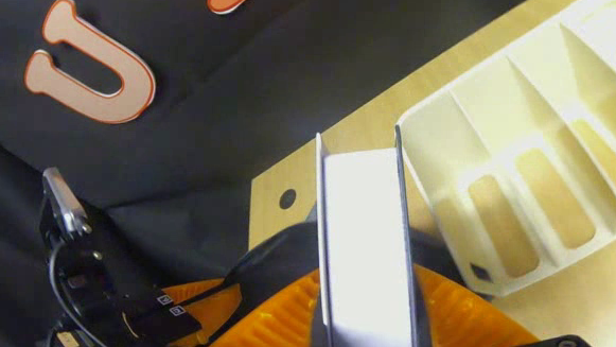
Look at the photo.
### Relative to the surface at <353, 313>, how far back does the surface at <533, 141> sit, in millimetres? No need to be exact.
I'd say 305 mm.

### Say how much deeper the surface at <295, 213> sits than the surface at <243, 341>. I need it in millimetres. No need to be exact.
The gap is 675 mm.

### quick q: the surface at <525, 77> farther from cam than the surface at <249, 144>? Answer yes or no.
No.

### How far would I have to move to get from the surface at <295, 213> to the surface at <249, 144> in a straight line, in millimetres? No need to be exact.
Best guess: 204 mm.

